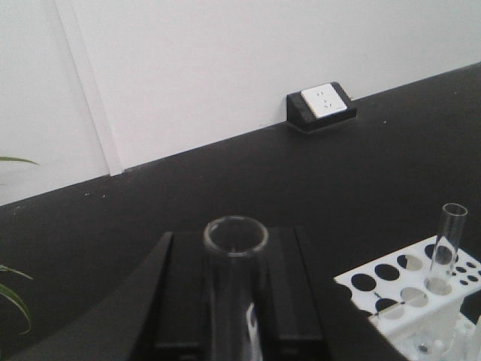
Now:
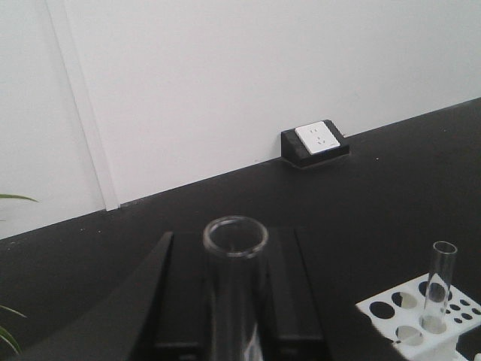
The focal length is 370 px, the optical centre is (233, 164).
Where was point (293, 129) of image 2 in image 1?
[299, 92]
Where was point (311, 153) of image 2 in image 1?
[317, 116]
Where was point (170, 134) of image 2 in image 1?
[173, 98]
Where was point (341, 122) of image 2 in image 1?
[349, 85]
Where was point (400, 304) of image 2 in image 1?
[405, 267]
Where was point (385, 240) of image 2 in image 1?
[390, 204]
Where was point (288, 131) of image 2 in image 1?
[293, 95]
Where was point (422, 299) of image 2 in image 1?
[428, 262]
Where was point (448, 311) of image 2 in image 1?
[454, 273]
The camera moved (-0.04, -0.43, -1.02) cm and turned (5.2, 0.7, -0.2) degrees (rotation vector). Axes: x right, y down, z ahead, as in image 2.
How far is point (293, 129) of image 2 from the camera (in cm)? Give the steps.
In image 1: (299, 92)
Lens distortion: small
Corrected for the turn = (299, 92) rotated by (-5.2, -0.7, 0.2) degrees = (294, 127)
Parallax in y = 127 - 129 = -2 px, too small to triangulate
Estimated depth ≈ 92.7 cm
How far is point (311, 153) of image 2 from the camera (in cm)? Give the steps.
In image 1: (317, 116)
Lens distortion: small
Corrected for the turn = (317, 116) rotated by (-5.2, -0.7, 0.2) degrees = (312, 150)
Parallax in y = 150 - 153 = -3 px, too small to triangulate
Estimated depth ≈ 88.4 cm
